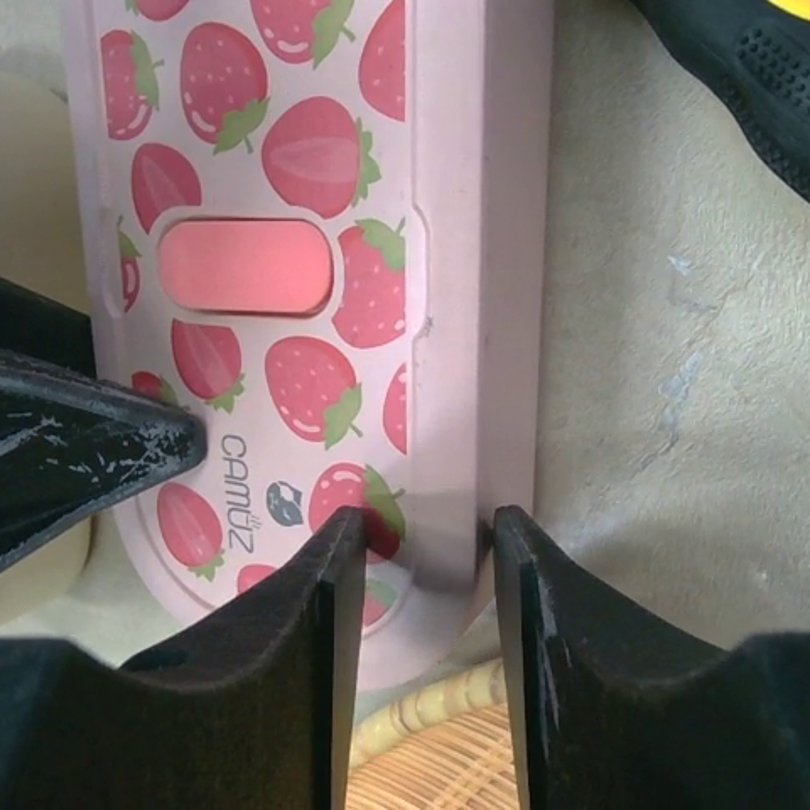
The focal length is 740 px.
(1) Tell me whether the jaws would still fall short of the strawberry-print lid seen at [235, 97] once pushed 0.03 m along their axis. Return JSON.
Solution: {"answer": true}
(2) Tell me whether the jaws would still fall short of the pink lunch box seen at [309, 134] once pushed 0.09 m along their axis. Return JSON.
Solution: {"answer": false}
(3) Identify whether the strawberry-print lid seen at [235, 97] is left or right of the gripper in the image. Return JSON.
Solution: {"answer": "left"}
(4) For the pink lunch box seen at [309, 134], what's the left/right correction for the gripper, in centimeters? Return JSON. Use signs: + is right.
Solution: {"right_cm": -2.2}
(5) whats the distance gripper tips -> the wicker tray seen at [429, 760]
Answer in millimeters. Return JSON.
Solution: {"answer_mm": 81}
